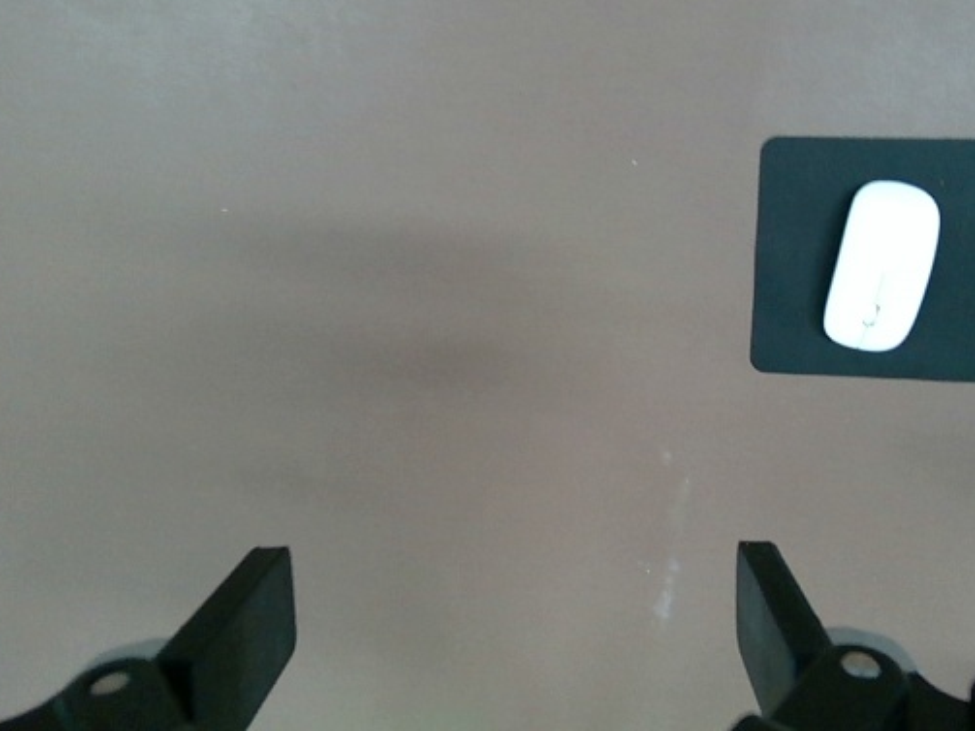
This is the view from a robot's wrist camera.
**What width must the gripper clear to close on the white mouse?**
roughly 59 mm

**Where along the depth axis is the white mouse, counting from the camera?**
roughly 481 mm

**The length of the white mouse is what?**
roughly 112 mm

